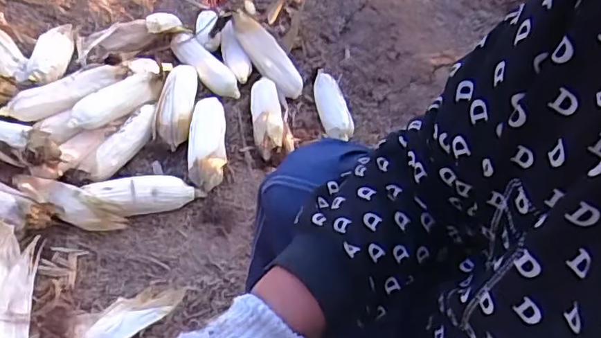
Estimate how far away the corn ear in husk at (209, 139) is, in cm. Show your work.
Endpoints: (207, 97), (206, 192)
Actual size ~ 19.0 cm
Size in the image = sqrt((207 - 206)**2 + (192 - 97)**2) = 95 px
Focal length ~ 540 px
Depth = focal length * actual size / size in the image = 540 * 19.0 / 95 = 108.0 cm
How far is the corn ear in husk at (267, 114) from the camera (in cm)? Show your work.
Endpoints: (260, 78), (270, 159)
Actual size ~ 17.3 cm
Size in the image = sqrt((270 - 260)**2 + (159 - 78)**2) = 82 px
Depth = focal length * actual size / size in the image = 540 * 17.3 / 82 = 113.9 cm
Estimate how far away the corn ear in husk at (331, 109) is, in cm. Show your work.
Endpoints: (318, 69), (345, 140)
Actual size ~ 17.1 cm
Size in the image = sqrt((345 - 318)**2 + (140 - 69)**2) = 76 px
Depth = focal length * actual size / size in the image = 540 * 17.1 / 76 = 121.5 cm
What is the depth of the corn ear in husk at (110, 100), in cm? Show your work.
Endpoints: (68, 123), (162, 78)
Actual size ~ 21.1 cm
Size in the image = sqrt((162 - 68)**2 + (123 - 78)**2) = 104 px
Depth = focal length * actual size / size in the image = 540 * 21.1 / 104 = 109.6 cm
